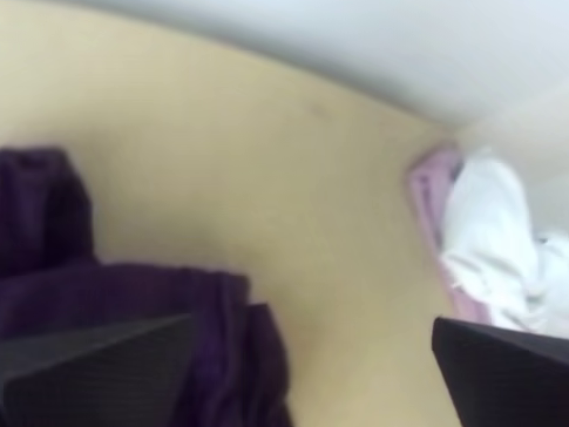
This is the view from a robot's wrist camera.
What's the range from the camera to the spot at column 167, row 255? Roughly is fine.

Looks like 23 centimeters.

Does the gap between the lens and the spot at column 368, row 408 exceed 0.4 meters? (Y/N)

N

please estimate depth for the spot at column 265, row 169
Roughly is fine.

Approximately 30 centimeters.

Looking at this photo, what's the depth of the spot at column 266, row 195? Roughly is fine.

The spot at column 266, row 195 sits about 29 centimeters away.

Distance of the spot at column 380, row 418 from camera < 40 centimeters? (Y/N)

Y

